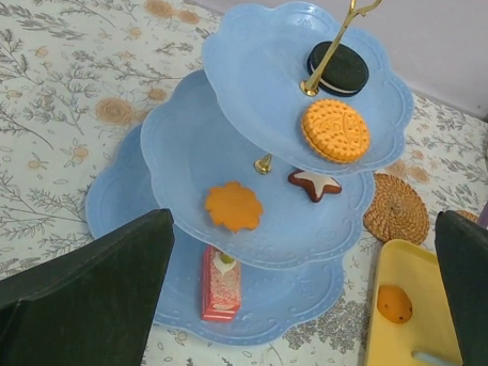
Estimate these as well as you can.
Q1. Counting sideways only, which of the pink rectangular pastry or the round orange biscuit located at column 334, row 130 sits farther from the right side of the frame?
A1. the pink rectangular pastry

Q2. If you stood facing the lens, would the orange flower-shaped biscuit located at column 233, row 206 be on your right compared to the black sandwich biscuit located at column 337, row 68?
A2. yes

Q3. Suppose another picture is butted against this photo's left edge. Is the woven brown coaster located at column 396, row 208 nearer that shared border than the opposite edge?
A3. no

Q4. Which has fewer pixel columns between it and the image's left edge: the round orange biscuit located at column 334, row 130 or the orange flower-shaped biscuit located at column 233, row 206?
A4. the orange flower-shaped biscuit

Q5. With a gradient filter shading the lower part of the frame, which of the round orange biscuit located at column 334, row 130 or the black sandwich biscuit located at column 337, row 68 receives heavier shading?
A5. the round orange biscuit

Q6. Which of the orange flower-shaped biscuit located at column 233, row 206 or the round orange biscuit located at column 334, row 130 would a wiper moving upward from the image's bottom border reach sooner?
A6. the orange flower-shaped biscuit

